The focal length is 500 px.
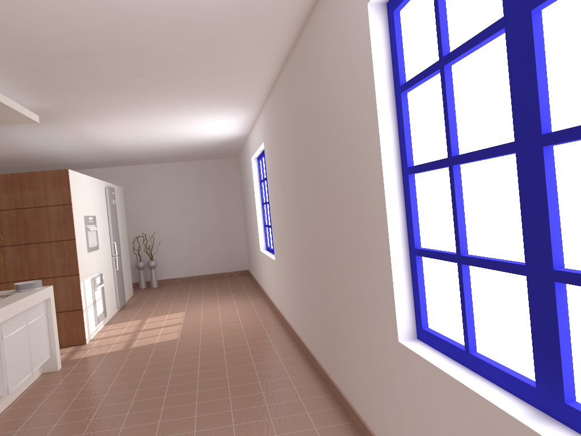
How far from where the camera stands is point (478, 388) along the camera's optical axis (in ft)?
5.09

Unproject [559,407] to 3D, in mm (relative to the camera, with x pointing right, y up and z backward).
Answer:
(686, -484, -1284)

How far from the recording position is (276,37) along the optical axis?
136 inches

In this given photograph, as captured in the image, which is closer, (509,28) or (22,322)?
(509,28)

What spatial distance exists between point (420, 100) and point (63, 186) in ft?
15.4

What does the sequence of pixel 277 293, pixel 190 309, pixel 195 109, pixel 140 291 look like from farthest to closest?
pixel 140 291, pixel 190 309, pixel 277 293, pixel 195 109

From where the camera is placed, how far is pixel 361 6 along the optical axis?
7.18ft

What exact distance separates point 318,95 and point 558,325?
219 cm

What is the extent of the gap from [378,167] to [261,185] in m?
5.59

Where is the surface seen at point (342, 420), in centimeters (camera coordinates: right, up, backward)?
(32, -123, -306)

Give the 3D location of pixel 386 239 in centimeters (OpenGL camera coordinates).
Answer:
(41, -9, -217)

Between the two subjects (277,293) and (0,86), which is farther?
(277,293)

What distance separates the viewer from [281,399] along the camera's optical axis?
138 inches

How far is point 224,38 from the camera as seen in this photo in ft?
11.1

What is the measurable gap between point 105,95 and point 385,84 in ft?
10.7

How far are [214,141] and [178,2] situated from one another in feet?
17.5

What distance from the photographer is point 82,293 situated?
5.78 m

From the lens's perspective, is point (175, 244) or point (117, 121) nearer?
point (117, 121)

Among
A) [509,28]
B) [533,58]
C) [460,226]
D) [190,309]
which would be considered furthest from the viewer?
[190,309]

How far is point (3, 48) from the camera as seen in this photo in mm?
3185

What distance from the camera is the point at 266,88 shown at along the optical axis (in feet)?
16.0

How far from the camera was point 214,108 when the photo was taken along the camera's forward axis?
5.58 metres

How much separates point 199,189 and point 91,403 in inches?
279
